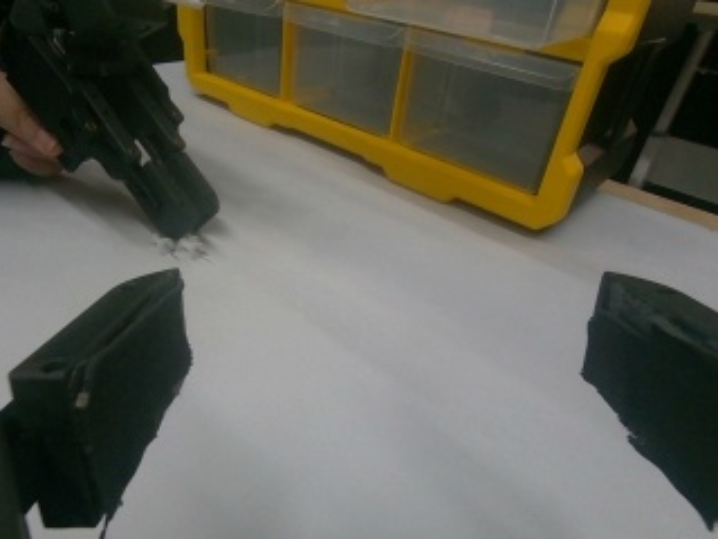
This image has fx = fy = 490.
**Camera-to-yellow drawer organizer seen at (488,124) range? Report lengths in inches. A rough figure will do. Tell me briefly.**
Close to 13 inches.

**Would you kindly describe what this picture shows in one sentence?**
A white tabletop is seen between two black gripper jaws, with a yellow organizer with clear drawers at the back and a hand holding a black device near some small whitish pieces on the left.

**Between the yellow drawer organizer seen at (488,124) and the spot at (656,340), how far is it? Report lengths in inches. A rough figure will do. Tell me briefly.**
It comes to 11 inches.

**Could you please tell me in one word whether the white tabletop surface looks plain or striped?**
Plain

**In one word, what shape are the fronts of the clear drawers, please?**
Rectangular

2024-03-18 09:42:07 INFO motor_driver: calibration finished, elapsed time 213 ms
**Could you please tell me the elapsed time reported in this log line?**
The elapsed time reported is 213 ms.

